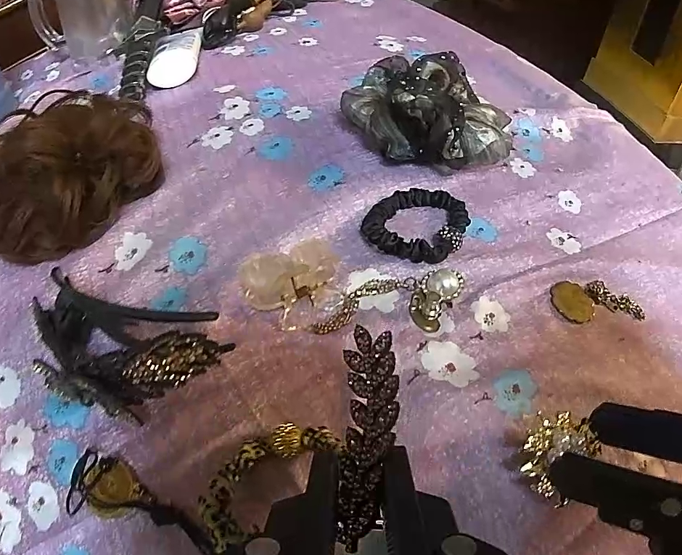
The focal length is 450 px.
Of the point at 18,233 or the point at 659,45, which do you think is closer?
the point at 18,233

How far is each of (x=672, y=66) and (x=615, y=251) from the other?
5.387ft

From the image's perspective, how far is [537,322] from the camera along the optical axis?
0.647 feet

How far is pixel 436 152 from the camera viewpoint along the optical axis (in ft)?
0.816

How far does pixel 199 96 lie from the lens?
325 millimetres

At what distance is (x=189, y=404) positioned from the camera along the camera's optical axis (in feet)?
0.554

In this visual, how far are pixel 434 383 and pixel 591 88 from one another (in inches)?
78.19

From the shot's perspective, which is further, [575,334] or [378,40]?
[378,40]

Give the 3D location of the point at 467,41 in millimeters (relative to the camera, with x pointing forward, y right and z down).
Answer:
(419, 130, -259)

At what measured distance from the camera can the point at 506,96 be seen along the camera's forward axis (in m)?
0.339

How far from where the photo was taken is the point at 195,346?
157 mm

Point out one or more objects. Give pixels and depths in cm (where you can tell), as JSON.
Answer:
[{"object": "black scrunchie", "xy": [416, 226], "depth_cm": 23.4}, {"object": "leopard-print band", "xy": [256, 476]}, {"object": "dark leaf-shaped hair clip", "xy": [372, 404], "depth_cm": 12.5}, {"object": "purple flowered tablecloth", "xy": [655, 222], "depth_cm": 24.4}]

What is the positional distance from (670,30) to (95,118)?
181.9cm

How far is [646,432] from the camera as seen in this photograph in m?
0.128

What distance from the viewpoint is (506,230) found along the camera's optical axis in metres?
0.236

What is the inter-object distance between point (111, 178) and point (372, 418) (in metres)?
0.190

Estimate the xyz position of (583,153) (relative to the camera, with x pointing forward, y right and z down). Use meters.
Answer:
(0.287, 0.176, -0.098)

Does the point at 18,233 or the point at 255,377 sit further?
the point at 18,233
